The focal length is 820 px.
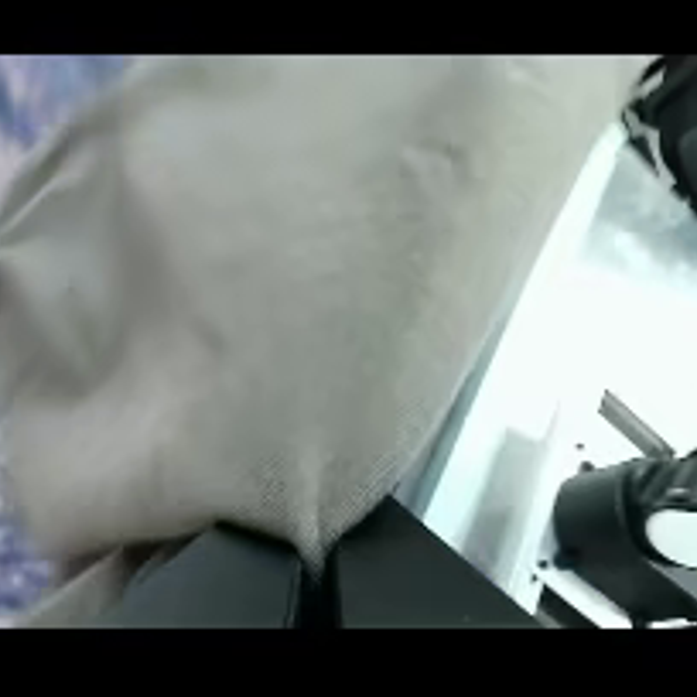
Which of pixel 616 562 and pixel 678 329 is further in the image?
pixel 678 329

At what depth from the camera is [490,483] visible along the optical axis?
0.72 metres

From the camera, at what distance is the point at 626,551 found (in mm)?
655

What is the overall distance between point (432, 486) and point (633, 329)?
361mm

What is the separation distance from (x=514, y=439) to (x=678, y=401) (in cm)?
26.1

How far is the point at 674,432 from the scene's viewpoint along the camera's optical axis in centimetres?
88.2

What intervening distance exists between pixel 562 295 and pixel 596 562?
30.0 centimetres

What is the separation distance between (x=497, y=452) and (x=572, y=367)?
157 millimetres

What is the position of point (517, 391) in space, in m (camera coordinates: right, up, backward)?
(0.160, -0.041, -0.784)

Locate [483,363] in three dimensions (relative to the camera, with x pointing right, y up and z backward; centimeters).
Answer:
(12.7, -1.5, -78.1)

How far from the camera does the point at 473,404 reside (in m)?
0.75

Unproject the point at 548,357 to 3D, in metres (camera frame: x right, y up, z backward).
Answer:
(0.199, -0.009, -0.828)

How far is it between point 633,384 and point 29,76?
2.108 ft

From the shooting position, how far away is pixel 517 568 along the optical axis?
67.8cm

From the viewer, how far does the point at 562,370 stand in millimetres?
833

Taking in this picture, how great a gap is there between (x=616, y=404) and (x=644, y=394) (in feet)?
0.19

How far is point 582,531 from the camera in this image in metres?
0.68

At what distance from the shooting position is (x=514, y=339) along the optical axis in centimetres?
80.8

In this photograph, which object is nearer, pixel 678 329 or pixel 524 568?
pixel 524 568

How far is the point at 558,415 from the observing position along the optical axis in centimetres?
79.5
